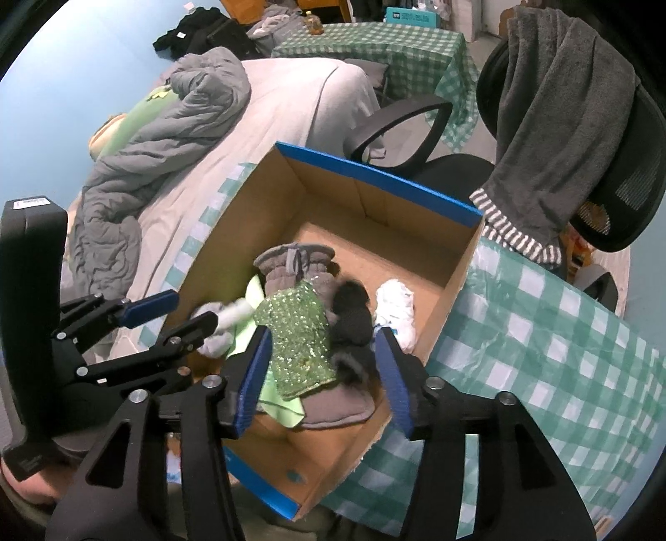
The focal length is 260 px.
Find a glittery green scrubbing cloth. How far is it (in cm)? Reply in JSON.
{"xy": [294, 316], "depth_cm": 24.7}
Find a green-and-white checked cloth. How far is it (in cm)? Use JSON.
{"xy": [426, 60], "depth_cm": 86.6}
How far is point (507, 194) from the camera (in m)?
0.45
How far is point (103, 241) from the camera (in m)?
0.73
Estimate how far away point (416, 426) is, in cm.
6.2
